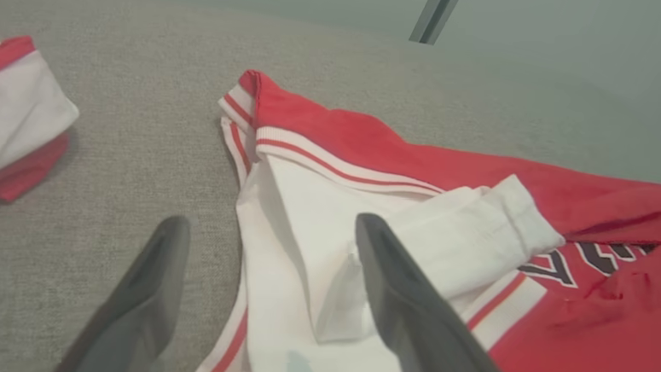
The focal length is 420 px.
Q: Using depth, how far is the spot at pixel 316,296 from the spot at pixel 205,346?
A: approx. 4.3 centimetres
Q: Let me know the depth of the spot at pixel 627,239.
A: approx. 28.2 centimetres
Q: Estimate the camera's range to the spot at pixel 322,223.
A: approx. 17.8 centimetres
